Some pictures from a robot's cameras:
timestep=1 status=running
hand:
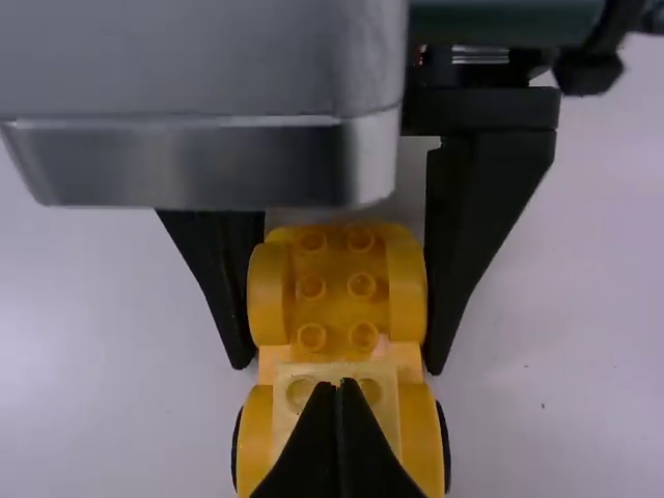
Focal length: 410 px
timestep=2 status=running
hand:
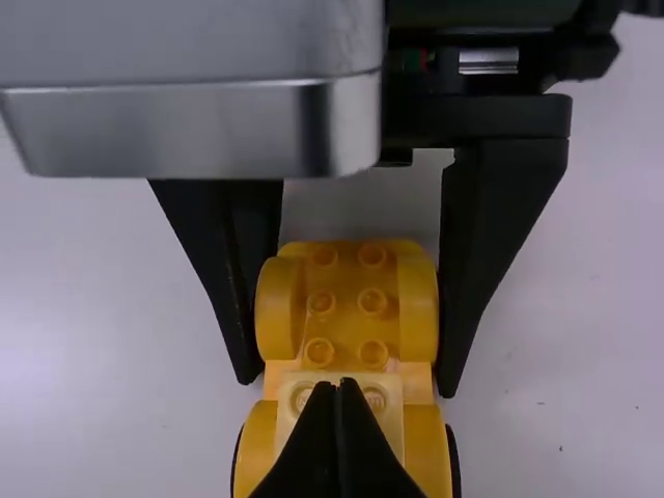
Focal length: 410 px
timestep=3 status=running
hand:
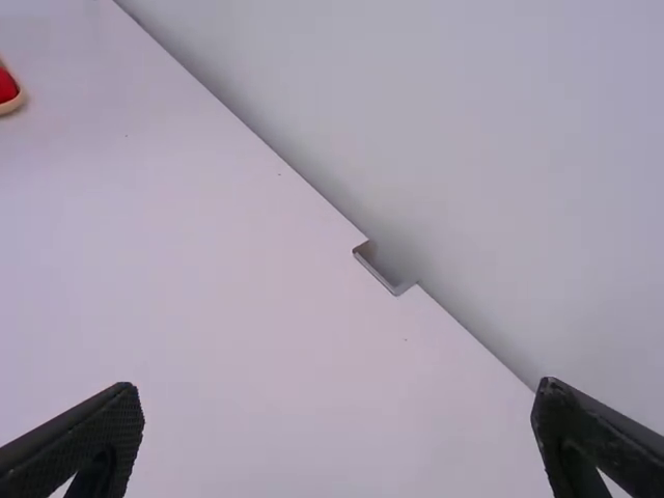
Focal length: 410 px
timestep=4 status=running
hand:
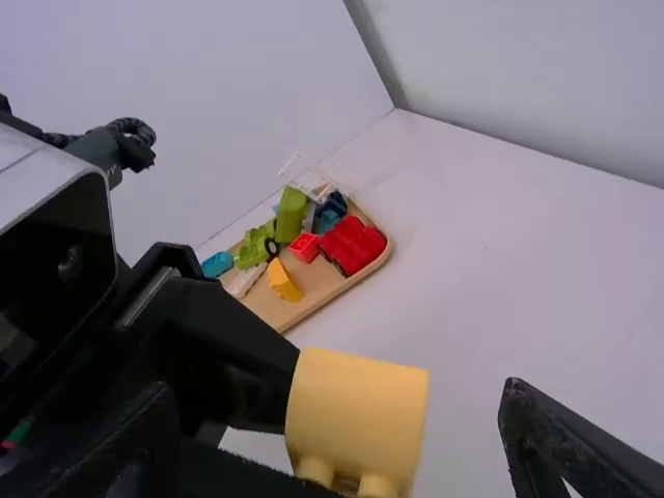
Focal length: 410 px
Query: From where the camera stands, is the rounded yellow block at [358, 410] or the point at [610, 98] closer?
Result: the rounded yellow block at [358, 410]
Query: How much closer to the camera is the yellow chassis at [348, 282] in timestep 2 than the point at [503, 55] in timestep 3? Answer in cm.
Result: 16.2 cm
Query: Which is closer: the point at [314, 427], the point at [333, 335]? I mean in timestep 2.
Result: the point at [314, 427]
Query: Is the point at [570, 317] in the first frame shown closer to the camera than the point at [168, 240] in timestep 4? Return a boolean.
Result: true
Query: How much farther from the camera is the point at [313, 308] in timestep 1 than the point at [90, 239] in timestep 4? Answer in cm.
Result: 3.0 cm
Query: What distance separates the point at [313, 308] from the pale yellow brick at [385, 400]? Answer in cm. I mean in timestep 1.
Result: around 3.4 cm
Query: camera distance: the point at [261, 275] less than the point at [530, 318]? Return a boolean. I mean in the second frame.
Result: true
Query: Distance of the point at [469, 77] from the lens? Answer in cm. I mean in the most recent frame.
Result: around 54.9 cm
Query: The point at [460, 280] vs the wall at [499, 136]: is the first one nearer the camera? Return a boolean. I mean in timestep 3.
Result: false
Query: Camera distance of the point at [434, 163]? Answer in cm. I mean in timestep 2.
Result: around 17.4 cm
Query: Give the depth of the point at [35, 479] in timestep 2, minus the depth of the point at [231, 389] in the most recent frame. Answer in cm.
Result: 2.1 cm
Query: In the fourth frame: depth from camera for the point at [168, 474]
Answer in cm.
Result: around 9.1 cm
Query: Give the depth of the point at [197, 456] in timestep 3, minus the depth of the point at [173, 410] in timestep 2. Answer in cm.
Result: 11.1 cm
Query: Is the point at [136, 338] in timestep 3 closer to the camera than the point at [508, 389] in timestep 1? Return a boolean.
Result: false
